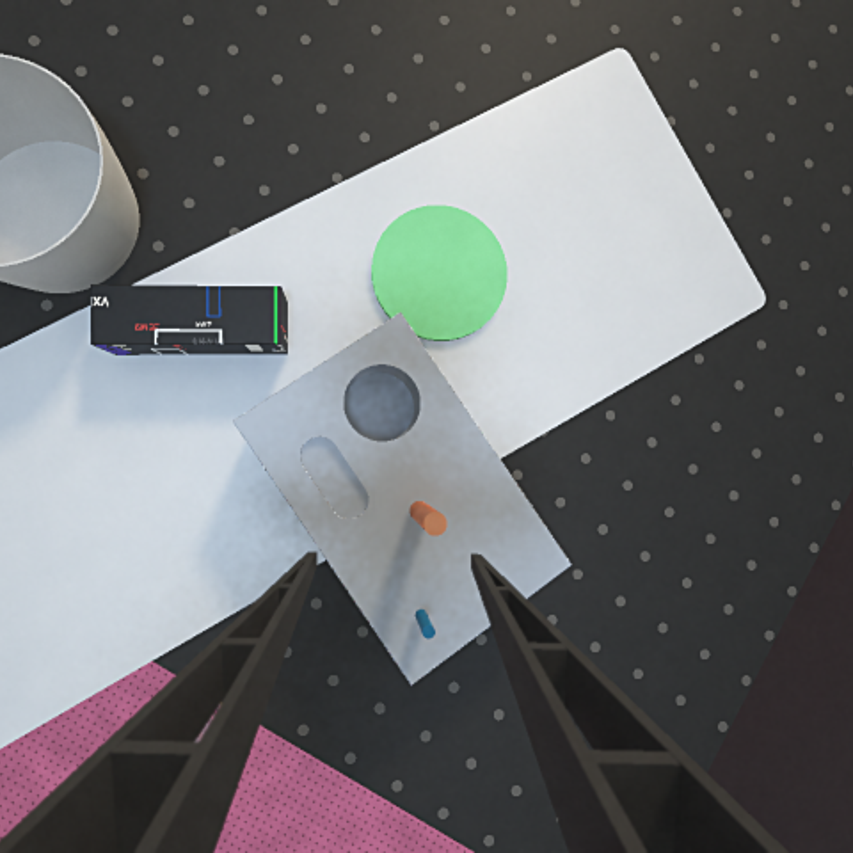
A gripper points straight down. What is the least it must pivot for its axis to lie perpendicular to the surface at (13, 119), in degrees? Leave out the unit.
81

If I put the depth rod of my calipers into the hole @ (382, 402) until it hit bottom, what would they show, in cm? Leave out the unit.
2.6

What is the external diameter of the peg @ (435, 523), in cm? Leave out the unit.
1.1

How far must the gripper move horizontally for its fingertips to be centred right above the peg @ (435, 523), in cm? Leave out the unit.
2.3

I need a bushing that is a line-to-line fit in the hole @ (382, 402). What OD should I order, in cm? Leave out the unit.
4.2

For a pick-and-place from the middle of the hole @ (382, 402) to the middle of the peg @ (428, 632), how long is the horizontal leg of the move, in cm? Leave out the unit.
11.6

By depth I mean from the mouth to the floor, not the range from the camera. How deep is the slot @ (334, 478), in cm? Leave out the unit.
0.3

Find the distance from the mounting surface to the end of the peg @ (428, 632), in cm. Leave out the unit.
2.3

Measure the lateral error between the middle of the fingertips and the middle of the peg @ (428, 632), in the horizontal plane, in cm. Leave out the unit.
5.5

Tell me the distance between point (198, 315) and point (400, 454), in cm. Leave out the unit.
14.3

